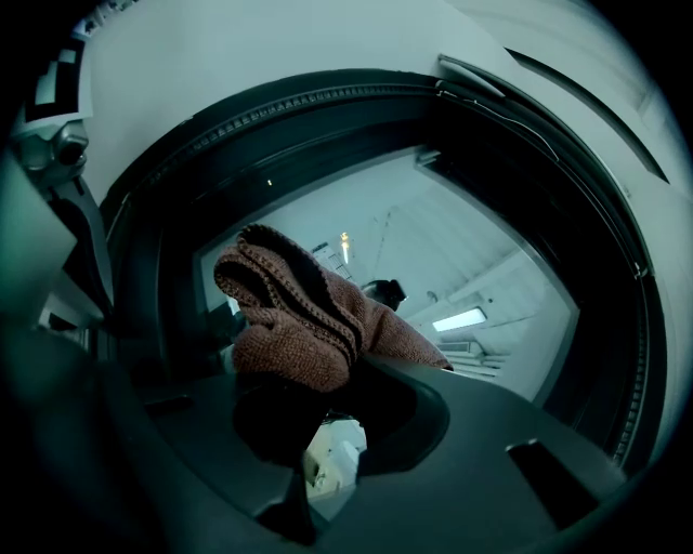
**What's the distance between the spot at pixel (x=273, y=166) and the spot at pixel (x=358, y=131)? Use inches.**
7.9 inches.

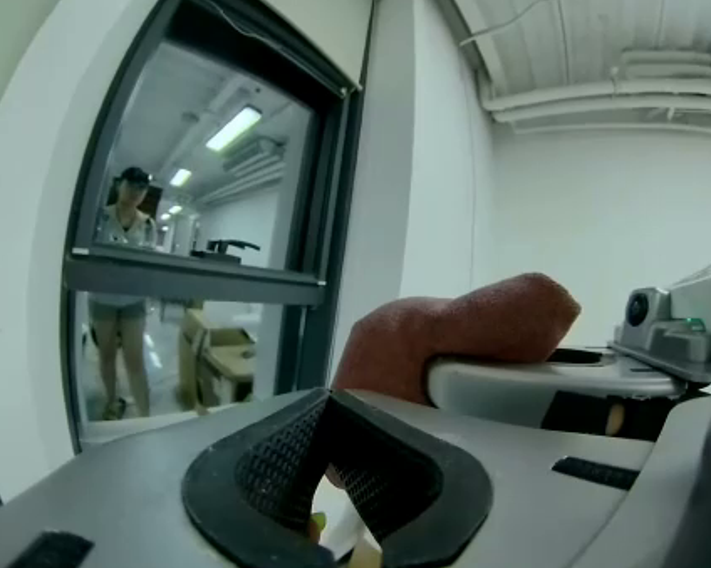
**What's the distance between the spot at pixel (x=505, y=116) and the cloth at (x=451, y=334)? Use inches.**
88.8 inches.

